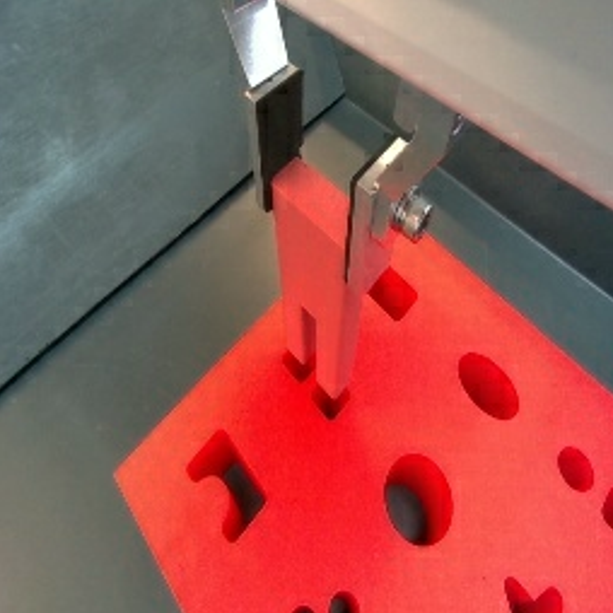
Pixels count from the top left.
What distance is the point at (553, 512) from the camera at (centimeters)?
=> About 19.4 centimeters.
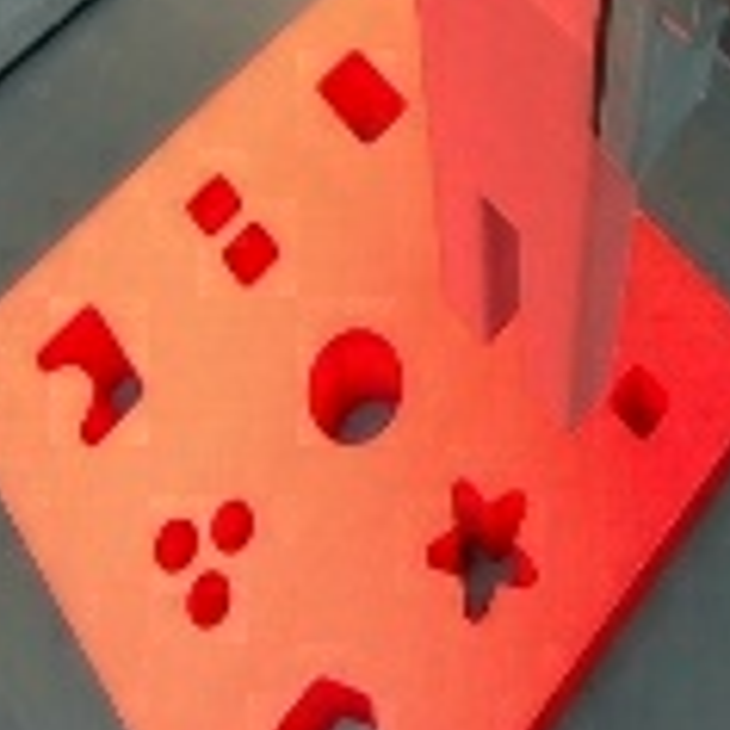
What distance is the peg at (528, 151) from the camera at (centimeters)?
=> About 15.1 centimeters.
